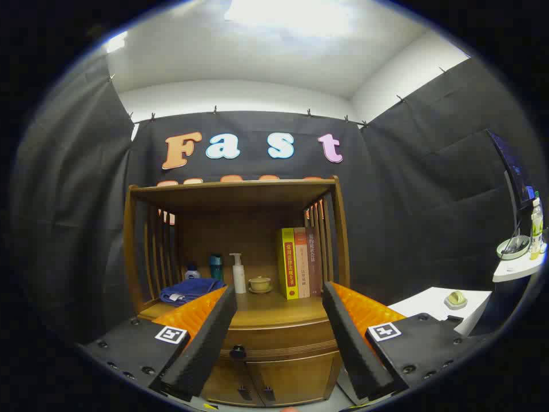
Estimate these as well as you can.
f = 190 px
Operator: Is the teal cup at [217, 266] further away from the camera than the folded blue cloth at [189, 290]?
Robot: Yes
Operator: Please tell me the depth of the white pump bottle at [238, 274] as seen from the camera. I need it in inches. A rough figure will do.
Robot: 31 in
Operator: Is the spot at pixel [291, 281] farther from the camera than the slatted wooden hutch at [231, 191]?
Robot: Yes
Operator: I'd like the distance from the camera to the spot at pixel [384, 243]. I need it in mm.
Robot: 1207 mm
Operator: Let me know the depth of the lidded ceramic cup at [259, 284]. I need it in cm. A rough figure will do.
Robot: 75 cm
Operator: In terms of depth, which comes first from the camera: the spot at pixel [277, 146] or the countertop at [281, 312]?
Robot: The countertop at [281, 312]
